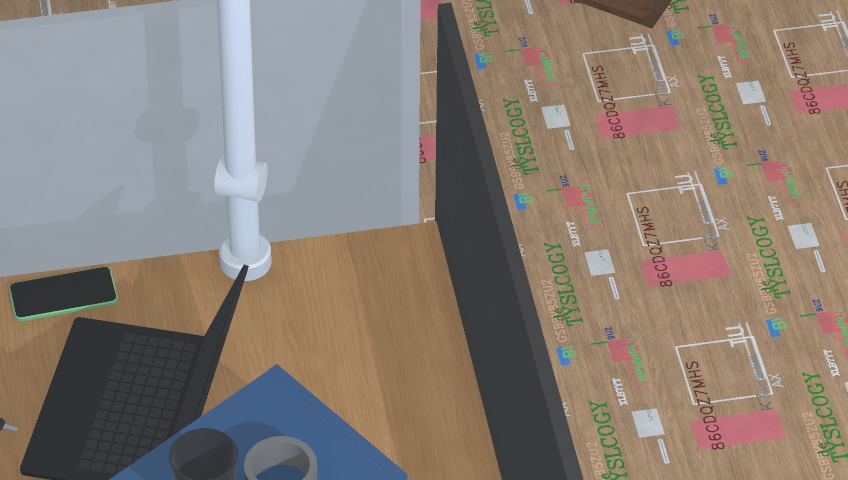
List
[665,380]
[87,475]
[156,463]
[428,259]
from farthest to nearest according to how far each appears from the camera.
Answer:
[665,380] > [428,259] > [87,475] > [156,463]

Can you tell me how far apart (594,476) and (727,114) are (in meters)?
0.938

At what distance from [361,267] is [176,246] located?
49.5 cm

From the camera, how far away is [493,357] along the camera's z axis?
4.222 m

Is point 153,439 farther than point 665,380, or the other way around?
point 665,380

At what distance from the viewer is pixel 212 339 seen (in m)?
4.322

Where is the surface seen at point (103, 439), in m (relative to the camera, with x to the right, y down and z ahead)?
(-0.465, 0.290, 4.323)

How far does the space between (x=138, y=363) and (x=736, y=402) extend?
1291 mm

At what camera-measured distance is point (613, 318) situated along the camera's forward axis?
539.5cm

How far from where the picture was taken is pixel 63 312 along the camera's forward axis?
4502mm

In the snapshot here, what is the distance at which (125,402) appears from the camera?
437.2cm

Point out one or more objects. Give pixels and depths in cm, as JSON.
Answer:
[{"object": "laptop", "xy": [123, 394], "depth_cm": 438.2}]

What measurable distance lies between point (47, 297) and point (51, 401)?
210mm

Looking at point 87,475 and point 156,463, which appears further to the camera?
point 87,475

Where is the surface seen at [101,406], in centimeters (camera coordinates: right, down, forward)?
(-47.3, 24.4, 436.6)

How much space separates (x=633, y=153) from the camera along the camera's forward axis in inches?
223.67

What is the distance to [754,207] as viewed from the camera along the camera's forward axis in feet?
18.327

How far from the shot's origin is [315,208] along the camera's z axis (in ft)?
16.234
